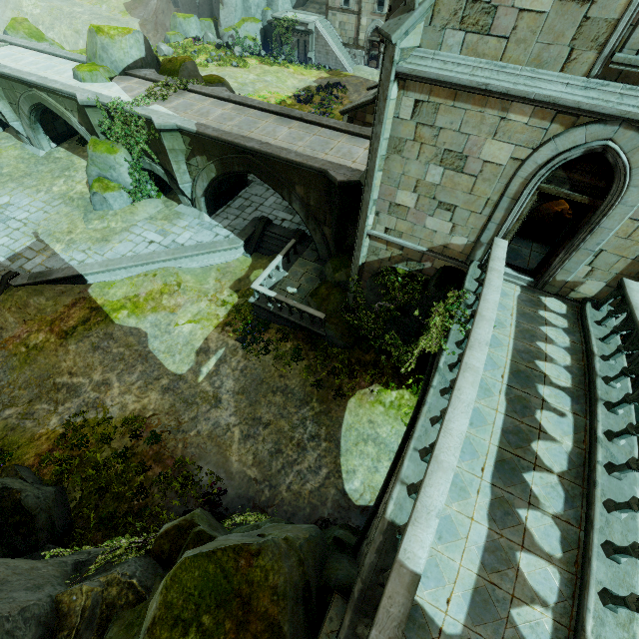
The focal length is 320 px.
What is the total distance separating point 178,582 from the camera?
4789 mm

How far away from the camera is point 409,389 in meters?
13.2

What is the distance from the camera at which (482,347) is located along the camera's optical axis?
590 centimetres

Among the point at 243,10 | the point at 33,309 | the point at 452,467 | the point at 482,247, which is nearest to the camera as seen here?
the point at 452,467

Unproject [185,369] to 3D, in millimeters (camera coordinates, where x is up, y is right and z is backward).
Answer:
(-2260, -6019, -14320)

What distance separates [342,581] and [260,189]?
20086 mm

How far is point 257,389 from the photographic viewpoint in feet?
44.9

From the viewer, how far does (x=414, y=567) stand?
169 inches

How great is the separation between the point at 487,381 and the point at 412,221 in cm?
525

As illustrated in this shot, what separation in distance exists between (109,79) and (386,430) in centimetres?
2353

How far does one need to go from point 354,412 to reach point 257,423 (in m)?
3.99

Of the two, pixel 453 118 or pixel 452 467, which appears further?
pixel 453 118

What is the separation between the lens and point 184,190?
17.5 metres

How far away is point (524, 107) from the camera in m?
6.69

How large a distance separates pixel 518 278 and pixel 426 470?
23.8ft

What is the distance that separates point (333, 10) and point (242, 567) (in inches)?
1911

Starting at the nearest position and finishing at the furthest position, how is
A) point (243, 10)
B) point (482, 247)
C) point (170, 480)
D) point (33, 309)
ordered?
1. point (482, 247)
2. point (170, 480)
3. point (33, 309)
4. point (243, 10)

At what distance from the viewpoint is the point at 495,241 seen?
8516 millimetres

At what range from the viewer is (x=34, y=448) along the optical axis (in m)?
11.9

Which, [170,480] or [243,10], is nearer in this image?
[170,480]

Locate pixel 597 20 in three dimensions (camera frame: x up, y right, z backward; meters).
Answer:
(5.22, 4.85, -5.57)

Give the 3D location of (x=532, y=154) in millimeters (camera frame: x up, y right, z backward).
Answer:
(3703, 4777, -7160)

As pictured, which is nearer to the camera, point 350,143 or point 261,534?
point 261,534
